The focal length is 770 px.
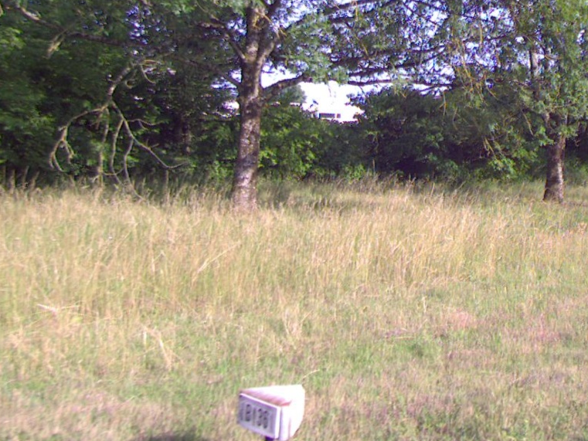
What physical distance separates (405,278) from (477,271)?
979 millimetres

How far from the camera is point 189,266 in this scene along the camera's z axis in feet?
28.8

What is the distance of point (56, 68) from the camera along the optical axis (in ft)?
61.4

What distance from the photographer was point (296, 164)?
24.6 m

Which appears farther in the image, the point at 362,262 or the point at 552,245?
the point at 552,245

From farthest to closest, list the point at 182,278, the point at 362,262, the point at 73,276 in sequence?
1. the point at 362,262
2. the point at 182,278
3. the point at 73,276

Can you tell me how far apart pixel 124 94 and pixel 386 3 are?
1078 centimetres

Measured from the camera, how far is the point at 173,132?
24.8 metres

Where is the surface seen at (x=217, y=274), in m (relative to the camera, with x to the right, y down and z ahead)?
(-0.79, 0.54, 8.49)

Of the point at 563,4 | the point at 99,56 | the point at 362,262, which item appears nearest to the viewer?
the point at 362,262

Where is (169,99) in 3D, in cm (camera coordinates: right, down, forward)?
(-367, -355, 2383)

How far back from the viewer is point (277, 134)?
24.3m

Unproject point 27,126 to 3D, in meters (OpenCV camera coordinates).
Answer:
(-5.95, -2.10, 18.46)

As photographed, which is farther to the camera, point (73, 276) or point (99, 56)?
point (99, 56)

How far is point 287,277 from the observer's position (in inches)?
351

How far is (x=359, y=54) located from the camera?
14676 mm

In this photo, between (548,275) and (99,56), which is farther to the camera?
(99,56)

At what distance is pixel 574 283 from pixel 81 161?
1638 cm

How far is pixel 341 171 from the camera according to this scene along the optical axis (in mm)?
25996

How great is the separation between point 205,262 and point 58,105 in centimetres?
1545

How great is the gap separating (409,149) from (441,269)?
17.5m

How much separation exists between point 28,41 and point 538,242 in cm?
1131

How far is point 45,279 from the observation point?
819 cm
